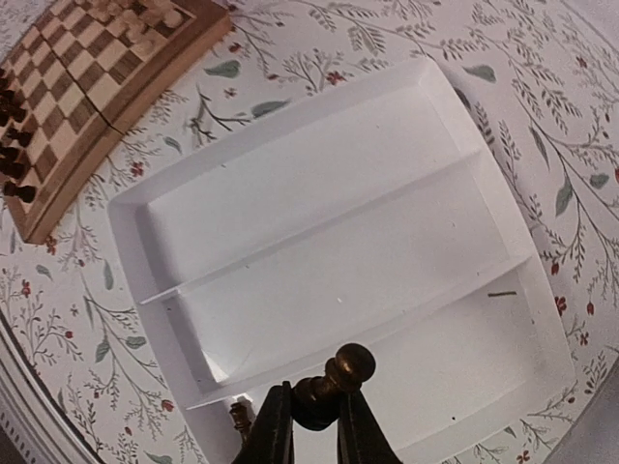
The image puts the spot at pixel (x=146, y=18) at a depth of twenty-five centimetres.
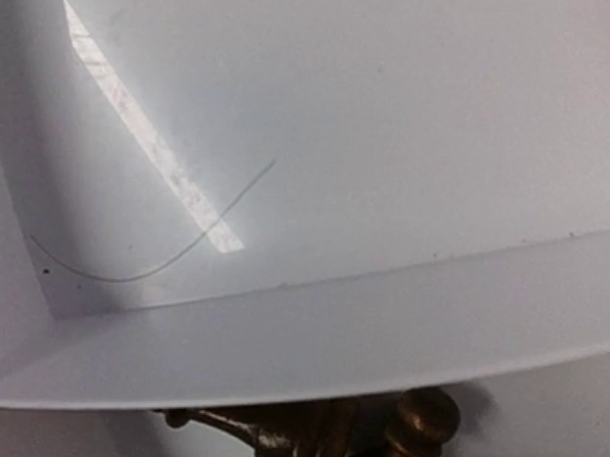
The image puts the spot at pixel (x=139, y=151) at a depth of eight centimetres.
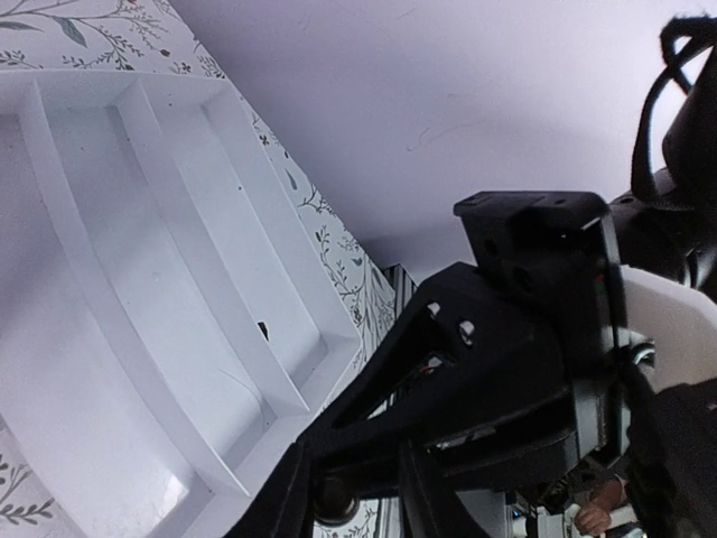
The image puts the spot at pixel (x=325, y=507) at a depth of eight centimetres.
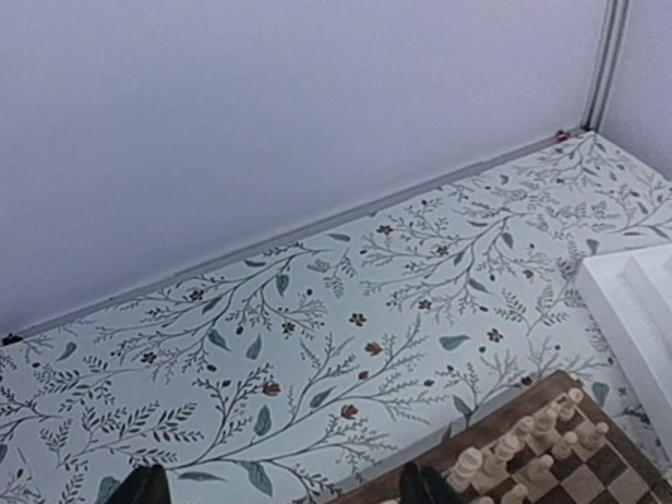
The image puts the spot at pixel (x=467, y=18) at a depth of fifty-eight centimetres.
